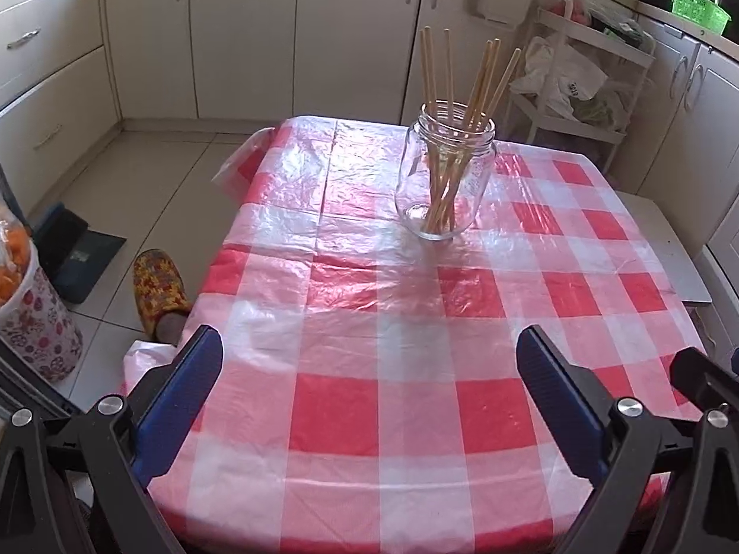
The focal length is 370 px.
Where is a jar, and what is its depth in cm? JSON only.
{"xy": [447, 162], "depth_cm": 29.6}
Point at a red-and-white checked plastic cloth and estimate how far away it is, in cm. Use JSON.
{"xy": [368, 422], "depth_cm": 21.1}
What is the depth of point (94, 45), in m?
0.916
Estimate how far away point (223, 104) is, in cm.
118.4
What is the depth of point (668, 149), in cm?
78.1
